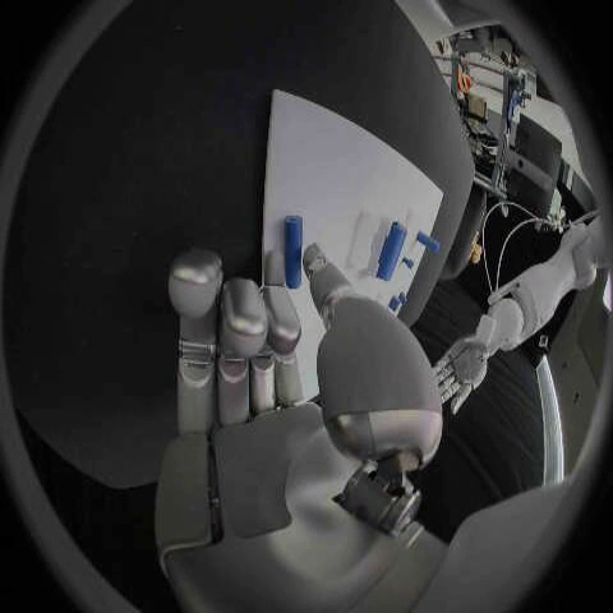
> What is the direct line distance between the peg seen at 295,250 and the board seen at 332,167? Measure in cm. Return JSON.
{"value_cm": 6.5}
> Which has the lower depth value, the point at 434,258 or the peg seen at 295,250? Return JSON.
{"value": "peg seen at 295,250"}
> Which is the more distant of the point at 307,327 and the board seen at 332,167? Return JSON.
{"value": "point at 307,327"}
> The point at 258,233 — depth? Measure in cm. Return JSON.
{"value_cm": 12.4}
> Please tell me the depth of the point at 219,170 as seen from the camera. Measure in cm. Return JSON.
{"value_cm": 8.7}
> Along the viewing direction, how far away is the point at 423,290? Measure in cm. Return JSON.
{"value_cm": 51.3}
